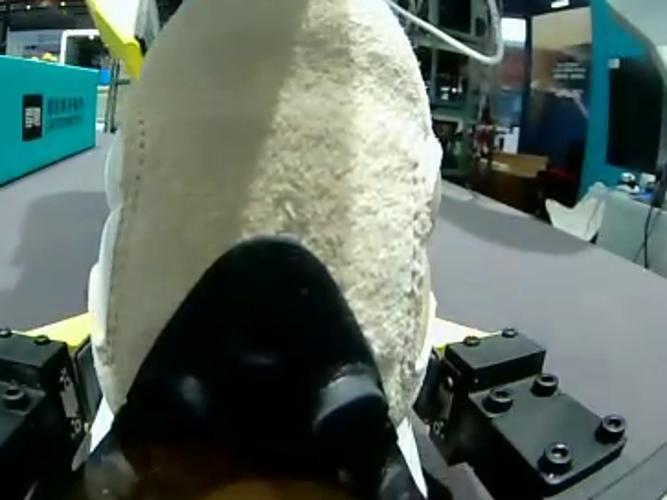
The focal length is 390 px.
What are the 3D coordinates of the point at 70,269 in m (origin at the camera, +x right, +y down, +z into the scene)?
(-0.146, 0.017, 0.184)

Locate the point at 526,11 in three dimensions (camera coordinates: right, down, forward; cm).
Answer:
(273.3, -294.5, 401.3)

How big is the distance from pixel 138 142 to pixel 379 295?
0.051 metres

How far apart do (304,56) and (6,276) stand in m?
0.203

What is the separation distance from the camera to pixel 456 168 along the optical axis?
2840mm

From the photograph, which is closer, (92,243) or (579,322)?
(579,322)

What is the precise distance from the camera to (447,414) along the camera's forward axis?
80 millimetres

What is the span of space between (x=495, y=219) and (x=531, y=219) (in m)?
0.072

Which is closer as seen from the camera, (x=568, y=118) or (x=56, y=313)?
(x=56, y=313)

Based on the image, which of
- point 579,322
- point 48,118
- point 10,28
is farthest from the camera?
point 10,28

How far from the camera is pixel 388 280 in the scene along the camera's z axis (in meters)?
0.068

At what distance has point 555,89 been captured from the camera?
140.91 inches

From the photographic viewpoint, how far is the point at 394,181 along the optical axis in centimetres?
6.9

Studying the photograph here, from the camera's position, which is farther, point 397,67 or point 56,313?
point 56,313

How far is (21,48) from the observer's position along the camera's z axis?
353.9 cm

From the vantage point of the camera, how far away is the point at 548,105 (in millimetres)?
3710

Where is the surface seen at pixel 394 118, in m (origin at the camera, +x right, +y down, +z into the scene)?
(0.012, -0.024, 0.070)

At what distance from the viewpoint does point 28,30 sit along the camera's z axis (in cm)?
347.3

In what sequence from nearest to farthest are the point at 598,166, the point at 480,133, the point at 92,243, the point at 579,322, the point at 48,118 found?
the point at 579,322 → the point at 92,243 → the point at 48,118 → the point at 598,166 → the point at 480,133

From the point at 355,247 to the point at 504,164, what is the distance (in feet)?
11.609

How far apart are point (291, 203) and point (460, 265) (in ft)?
0.766

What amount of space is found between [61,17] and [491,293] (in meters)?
5.897

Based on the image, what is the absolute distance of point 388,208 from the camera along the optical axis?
2.68 inches
